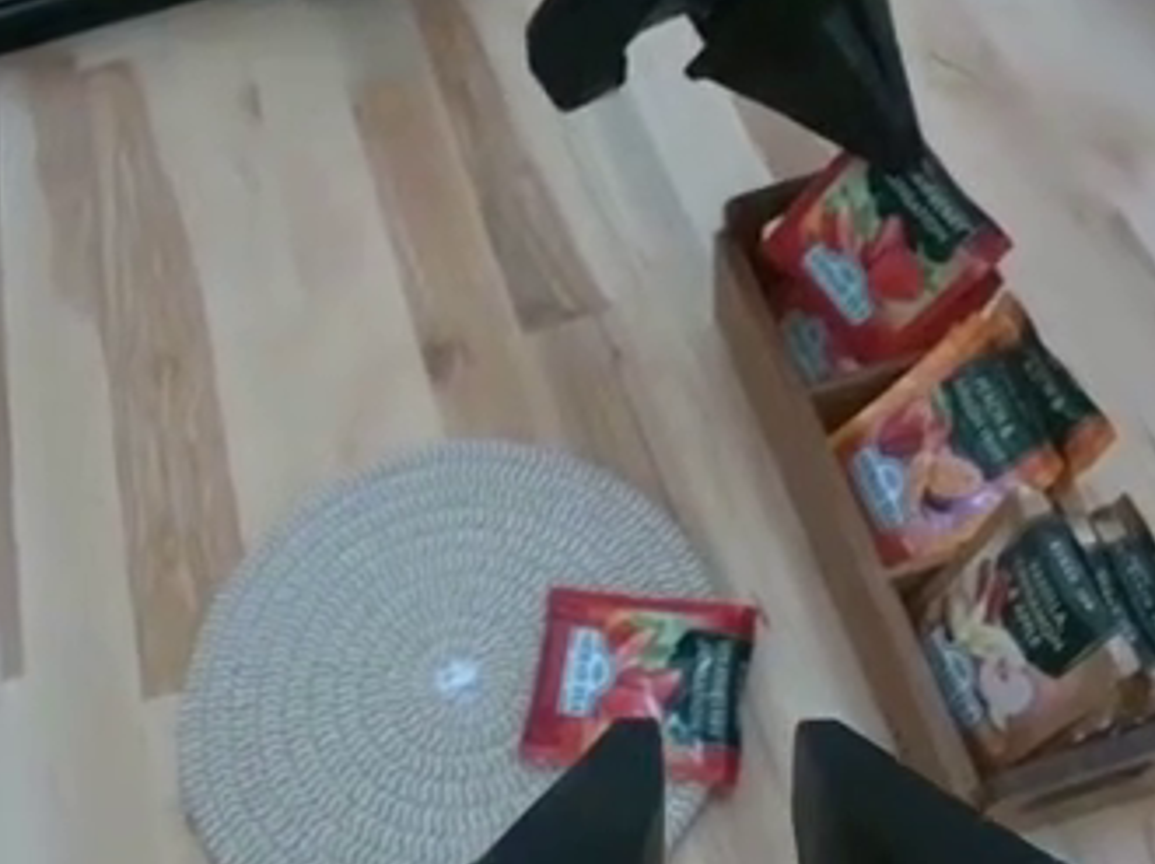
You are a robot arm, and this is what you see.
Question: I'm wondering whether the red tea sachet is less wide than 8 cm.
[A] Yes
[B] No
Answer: A

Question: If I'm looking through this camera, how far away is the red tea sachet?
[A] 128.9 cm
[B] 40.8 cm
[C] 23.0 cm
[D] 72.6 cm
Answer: B

